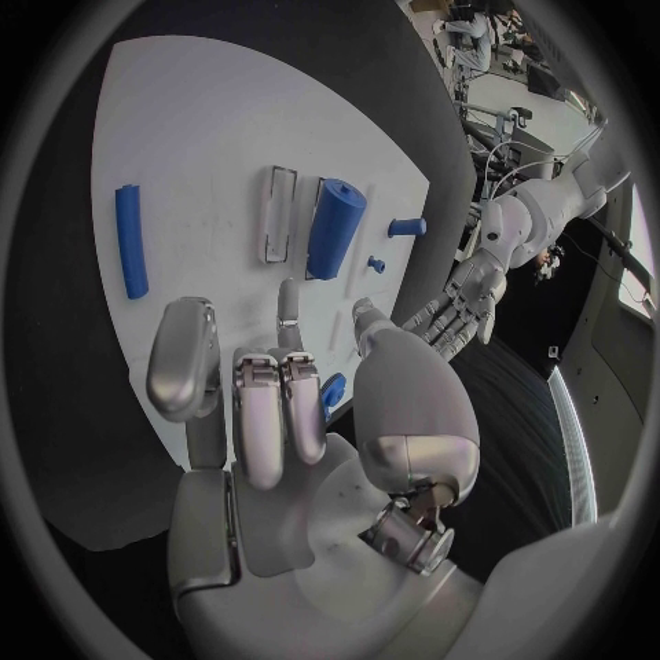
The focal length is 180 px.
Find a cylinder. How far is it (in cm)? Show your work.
Location: (334, 227)
Endpoints: (311, 226), (354, 235)
Apparent size = √((354 − 311)² + (235 − 226)²) = 44 px
Real size ≈ 3.3 cm
Distance from the camera = focal length × real size ÷ apparent size = 180 × 3.3 ÷ 44 = 13.5 cm
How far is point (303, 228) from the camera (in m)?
0.145
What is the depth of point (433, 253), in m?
0.401
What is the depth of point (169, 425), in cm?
12.6
